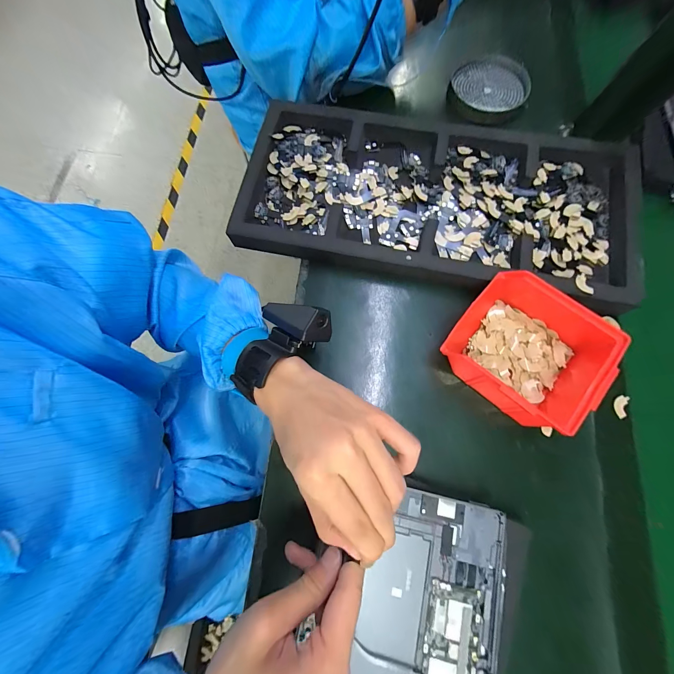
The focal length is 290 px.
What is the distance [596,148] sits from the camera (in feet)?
1.197

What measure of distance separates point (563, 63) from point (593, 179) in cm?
37.0

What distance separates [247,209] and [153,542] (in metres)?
0.378

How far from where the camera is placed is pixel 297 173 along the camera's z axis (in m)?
0.387

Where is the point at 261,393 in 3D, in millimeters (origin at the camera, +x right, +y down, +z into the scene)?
(-63, 48, 243)

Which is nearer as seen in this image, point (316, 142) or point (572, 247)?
point (572, 247)

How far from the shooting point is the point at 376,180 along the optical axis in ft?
1.274

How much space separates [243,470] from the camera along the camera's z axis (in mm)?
416

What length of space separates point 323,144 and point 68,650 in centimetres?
55.7

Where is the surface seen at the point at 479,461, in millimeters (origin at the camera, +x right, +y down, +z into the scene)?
(154, 134, 311)

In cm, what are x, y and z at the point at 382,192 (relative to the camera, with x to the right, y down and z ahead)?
(6.0, -19.2, 38.3)

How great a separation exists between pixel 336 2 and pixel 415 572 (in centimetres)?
66.2

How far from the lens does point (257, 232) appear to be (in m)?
0.355

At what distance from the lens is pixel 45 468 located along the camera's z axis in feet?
0.631

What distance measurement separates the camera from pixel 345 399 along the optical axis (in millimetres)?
223

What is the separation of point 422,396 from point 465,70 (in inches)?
19.64

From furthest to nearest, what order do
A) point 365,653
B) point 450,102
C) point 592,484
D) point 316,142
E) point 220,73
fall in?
point 220,73, point 450,102, point 316,142, point 592,484, point 365,653

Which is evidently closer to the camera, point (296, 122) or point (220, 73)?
point (296, 122)

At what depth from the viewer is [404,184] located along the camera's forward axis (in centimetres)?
38.5

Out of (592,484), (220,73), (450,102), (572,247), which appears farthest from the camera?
(220,73)

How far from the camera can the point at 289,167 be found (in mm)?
388

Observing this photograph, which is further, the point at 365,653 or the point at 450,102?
the point at 450,102

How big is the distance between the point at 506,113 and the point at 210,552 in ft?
2.386
